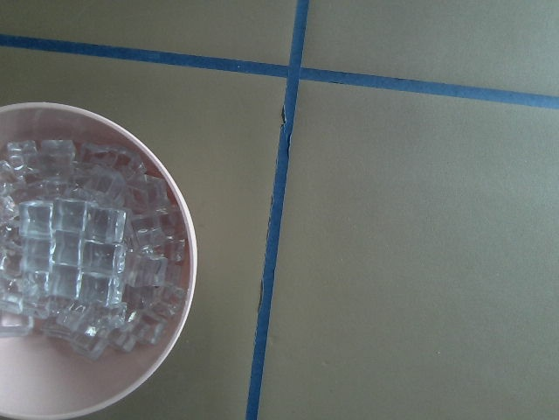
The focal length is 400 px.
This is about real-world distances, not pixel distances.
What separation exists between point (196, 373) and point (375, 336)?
15.9 cm

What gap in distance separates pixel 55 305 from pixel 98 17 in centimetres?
24.2

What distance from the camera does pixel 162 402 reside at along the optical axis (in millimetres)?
354

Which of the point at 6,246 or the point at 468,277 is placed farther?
the point at 468,277

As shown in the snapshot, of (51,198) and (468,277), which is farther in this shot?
(468,277)

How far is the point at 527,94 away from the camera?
0.342 metres

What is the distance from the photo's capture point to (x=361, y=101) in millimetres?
344

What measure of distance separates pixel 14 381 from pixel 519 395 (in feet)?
1.328

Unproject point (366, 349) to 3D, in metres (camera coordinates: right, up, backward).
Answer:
(0.074, -0.122, -0.350)

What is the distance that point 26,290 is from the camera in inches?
11.79

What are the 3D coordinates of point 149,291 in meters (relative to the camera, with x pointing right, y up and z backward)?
(-0.098, -0.062, -0.304)

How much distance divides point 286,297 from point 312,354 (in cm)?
5.5

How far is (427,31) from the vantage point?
34.2 centimetres

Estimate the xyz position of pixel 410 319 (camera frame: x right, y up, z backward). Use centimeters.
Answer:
(11.2, -9.6, -34.9)

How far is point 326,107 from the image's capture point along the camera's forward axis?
1.133 ft

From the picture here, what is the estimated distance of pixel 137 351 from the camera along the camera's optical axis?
303 millimetres

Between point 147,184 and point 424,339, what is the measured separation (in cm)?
26.4

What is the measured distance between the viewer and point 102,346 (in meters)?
0.308

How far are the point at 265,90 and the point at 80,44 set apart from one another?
0.540ft

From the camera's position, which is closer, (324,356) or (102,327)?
(102,327)

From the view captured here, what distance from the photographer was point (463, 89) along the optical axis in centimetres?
34.2
